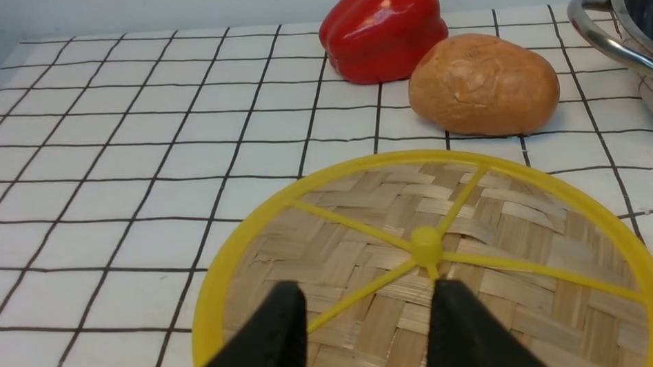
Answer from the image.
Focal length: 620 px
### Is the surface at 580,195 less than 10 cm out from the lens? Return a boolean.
False

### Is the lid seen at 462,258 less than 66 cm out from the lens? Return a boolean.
True

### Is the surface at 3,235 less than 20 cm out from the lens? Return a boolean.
False

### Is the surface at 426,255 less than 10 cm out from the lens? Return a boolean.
False

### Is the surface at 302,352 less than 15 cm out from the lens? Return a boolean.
True

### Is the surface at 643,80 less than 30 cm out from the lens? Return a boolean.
False

